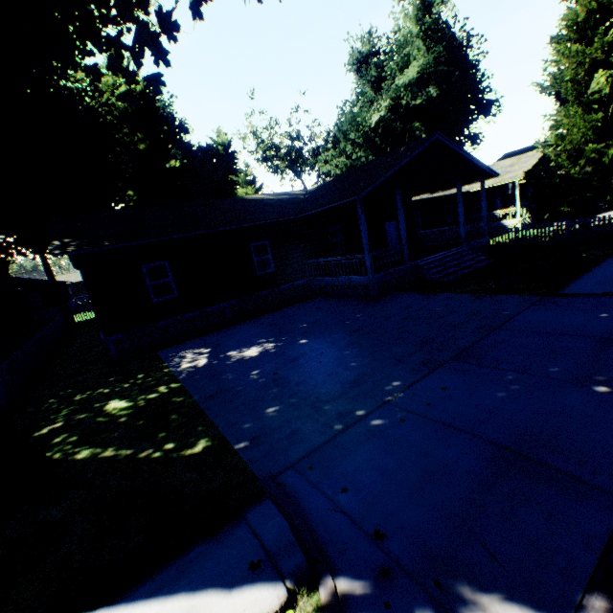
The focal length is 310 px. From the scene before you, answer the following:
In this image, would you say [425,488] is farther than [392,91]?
No

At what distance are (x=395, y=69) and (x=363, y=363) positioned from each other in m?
43.4

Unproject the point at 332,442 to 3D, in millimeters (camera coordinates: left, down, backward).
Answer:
(-424, 2199, -4938)

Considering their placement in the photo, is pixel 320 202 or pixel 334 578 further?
pixel 320 202

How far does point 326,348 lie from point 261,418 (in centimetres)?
350

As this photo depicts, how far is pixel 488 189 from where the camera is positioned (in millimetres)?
33500

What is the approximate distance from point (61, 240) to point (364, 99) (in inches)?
1783

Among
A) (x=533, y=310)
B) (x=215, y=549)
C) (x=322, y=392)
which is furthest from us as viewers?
(x=533, y=310)

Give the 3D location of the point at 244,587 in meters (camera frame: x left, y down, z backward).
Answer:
(0.60, 2.75, -3.00)

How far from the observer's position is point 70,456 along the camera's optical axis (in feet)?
20.3

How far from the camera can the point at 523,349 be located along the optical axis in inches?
257

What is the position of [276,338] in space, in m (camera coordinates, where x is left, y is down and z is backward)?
(1.09, 1.16, -11.10)

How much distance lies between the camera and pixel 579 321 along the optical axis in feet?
23.7

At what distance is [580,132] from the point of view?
658 inches

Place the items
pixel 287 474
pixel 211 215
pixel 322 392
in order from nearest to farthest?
1. pixel 287 474
2. pixel 322 392
3. pixel 211 215

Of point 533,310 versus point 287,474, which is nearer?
point 287,474

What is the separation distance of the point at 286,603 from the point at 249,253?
1395 centimetres

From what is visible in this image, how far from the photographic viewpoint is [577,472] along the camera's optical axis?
3516mm

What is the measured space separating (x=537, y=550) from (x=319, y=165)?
2014 inches

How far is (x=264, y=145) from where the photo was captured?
182 ft

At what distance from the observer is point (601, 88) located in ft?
53.9

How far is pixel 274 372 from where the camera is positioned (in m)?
8.20

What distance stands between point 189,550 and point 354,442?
2557 millimetres
